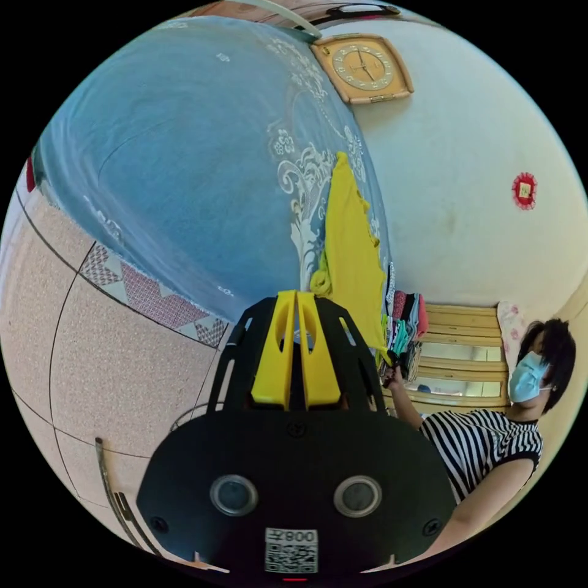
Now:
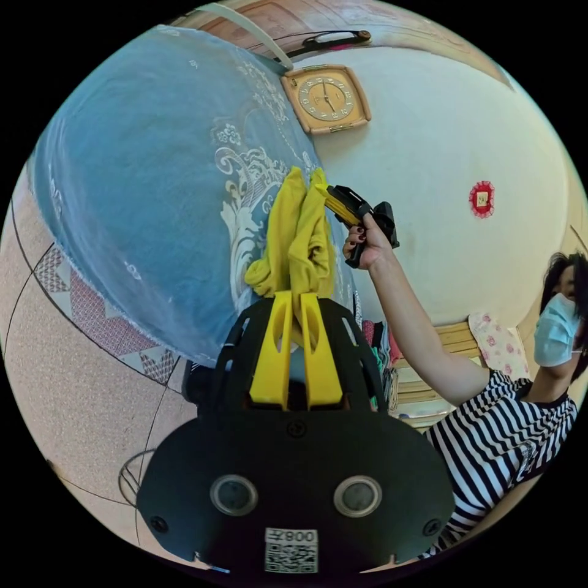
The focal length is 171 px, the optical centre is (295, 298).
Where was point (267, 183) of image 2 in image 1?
[320, 184]
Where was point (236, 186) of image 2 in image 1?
[297, 202]
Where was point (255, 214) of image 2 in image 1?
[313, 224]
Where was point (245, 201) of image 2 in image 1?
[304, 213]
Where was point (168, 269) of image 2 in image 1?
[258, 293]
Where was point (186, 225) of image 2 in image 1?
[270, 258]
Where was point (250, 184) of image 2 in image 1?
[307, 193]
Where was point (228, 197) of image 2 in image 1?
[293, 216]
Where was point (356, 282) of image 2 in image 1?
[392, 253]
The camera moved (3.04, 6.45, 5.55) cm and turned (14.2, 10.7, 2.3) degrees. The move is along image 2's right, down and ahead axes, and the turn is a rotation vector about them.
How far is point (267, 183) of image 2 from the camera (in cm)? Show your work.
In image 1: (320, 184)
Lens distortion: too large to triangulate
Estimated depth: about 24.9 cm
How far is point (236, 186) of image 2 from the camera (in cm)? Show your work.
In image 1: (297, 202)
Lens distortion: too large to triangulate
Estimated depth: about 17.9 cm
